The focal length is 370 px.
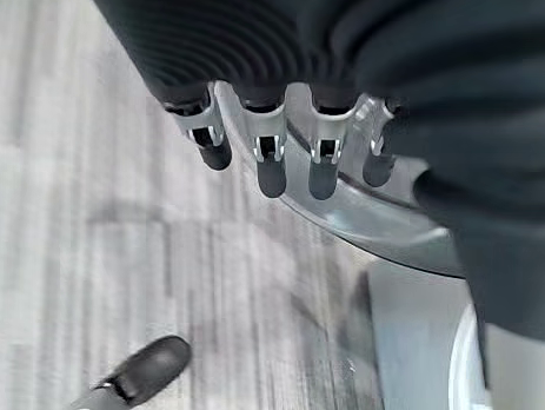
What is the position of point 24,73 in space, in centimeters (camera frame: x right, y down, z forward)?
(-38.6, -20.1, 64.3)

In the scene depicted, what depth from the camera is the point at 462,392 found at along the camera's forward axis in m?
0.370

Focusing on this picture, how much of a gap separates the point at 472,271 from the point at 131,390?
52.0cm

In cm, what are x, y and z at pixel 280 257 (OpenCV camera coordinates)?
(1.4, 9.0, 61.8)

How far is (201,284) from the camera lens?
22.69 inches

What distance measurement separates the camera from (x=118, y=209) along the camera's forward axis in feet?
1.953

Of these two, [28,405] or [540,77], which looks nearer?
[540,77]

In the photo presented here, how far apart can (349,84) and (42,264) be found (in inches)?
23.02

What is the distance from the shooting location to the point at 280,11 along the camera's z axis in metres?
0.067

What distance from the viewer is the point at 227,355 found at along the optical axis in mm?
546

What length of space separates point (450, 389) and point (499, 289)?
1.333 ft

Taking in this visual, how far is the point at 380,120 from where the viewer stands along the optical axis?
23.8 cm

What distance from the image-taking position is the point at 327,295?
61.1cm

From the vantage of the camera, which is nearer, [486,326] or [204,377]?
[486,326]

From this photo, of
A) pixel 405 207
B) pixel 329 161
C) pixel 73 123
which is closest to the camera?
pixel 329 161

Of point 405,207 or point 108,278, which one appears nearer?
point 405,207

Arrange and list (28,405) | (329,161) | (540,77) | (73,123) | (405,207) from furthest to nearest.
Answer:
(73,123) → (28,405) → (405,207) → (329,161) → (540,77)

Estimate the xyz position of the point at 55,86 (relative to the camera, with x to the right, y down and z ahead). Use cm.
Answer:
(-34.2, -18.4, 64.7)

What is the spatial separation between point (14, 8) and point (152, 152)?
12.76 inches

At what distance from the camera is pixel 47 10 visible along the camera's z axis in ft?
2.276

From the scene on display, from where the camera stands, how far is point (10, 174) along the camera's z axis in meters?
0.582

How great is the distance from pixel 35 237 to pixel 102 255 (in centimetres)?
9.1
